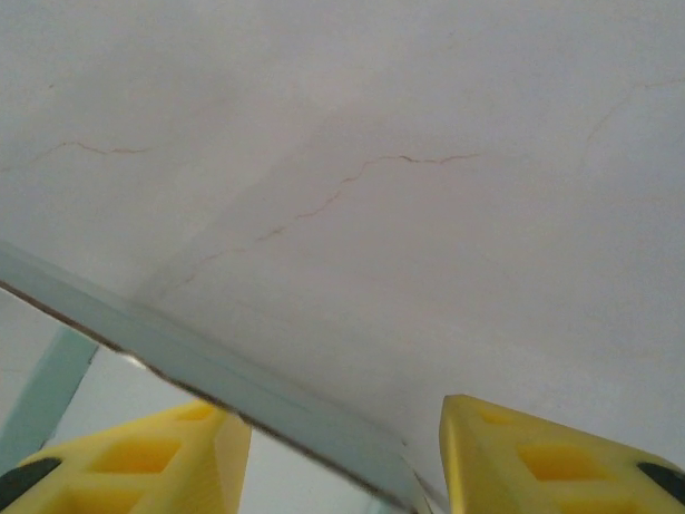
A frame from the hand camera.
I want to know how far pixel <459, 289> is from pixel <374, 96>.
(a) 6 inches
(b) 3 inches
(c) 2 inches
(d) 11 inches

(a) 6 inches

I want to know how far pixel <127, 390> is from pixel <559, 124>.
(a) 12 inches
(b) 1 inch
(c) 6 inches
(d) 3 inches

(a) 12 inches

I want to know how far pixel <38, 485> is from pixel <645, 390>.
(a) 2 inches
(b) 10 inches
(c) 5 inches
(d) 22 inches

(b) 10 inches

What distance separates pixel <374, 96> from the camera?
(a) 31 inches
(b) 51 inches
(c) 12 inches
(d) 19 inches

(c) 12 inches

